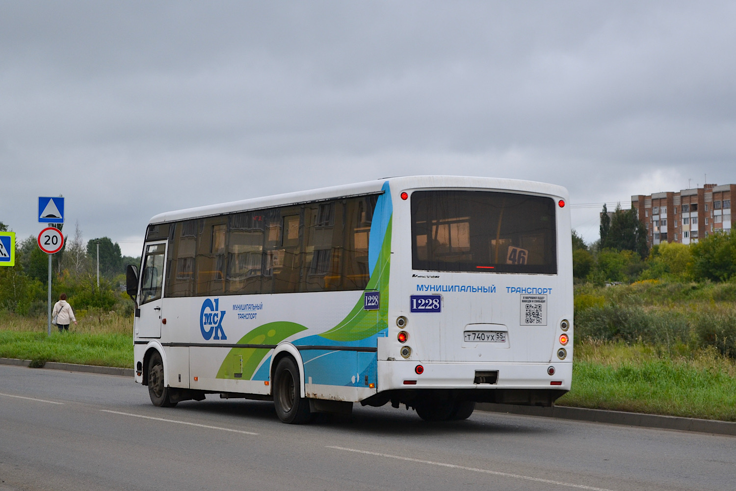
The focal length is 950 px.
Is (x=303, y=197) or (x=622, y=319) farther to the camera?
(x=622, y=319)

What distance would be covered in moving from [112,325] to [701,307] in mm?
25958

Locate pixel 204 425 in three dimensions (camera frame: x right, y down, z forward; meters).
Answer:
(-2.18, 2.40, 12.73)

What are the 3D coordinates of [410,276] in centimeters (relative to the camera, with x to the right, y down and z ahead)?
(51, 37, 1133)

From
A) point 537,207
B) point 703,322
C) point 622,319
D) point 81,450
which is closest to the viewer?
point 81,450

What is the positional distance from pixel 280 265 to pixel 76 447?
3.91 m

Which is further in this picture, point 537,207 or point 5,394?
point 5,394

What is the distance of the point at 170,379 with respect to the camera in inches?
604

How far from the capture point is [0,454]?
9.85 meters

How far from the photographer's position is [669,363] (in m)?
16.6

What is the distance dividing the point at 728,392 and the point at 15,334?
25.1 m

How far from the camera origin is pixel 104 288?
1778 inches

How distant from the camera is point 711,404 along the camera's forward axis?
12594 mm

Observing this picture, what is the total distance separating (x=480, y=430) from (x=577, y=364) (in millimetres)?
5285

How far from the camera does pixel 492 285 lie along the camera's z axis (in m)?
11.8

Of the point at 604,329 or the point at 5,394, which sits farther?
the point at 604,329

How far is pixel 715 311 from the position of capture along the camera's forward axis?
3400cm

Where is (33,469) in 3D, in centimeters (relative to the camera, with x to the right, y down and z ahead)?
(-313, 209, 895)

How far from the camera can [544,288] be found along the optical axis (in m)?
12.0

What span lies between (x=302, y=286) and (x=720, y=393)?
6063 mm

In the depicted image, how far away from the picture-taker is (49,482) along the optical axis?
822 centimetres

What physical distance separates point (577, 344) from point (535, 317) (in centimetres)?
1270

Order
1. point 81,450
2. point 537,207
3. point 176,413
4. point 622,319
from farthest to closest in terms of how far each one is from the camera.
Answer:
1. point 622,319
2. point 176,413
3. point 537,207
4. point 81,450
